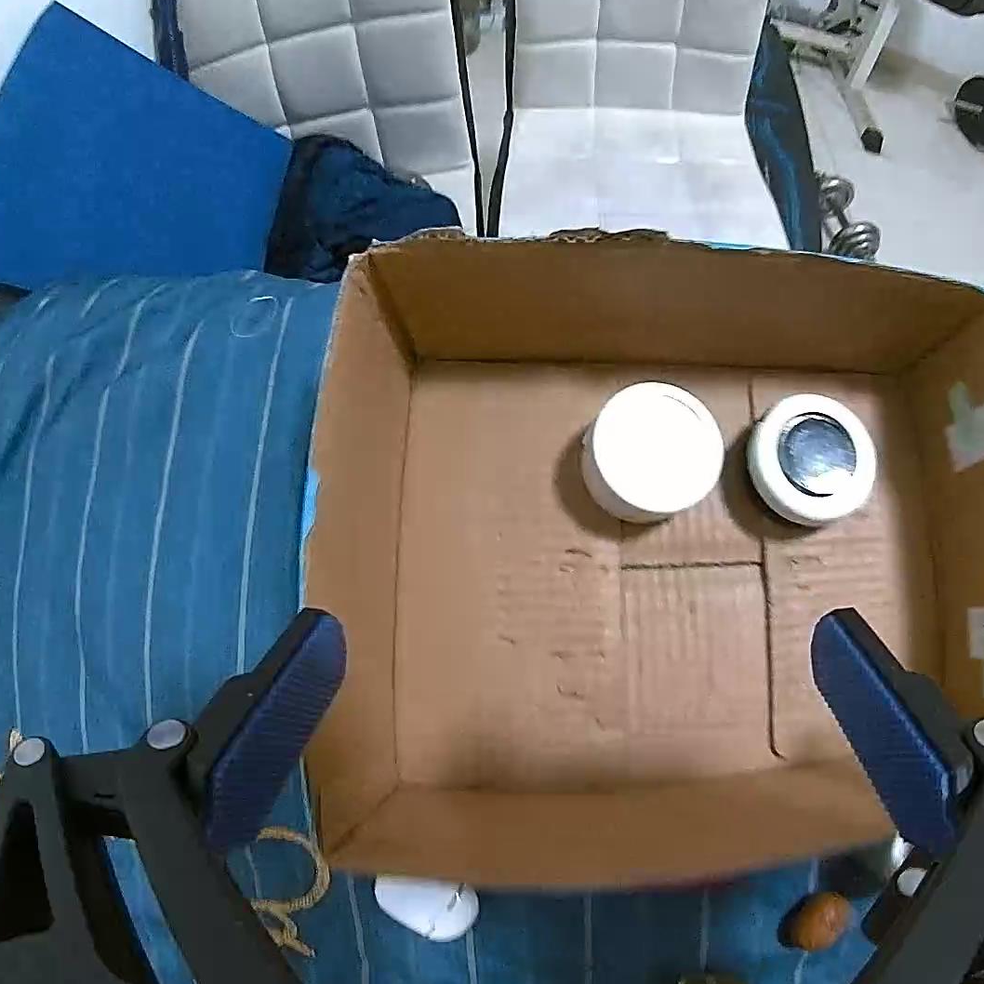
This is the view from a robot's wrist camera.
Compared with 1.2 inches, is the white round lid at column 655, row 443 wider? Answer: yes
Express, in the camera's frame, the shift needed to bring the cardboard box at column 572, row 695 to the location of the white round lid at column 655, row 443: left/right, up/down, forward/back. I need it in inches. Answer: right by 1.7 inches / up by 5.2 inches / forward by 0.3 inches
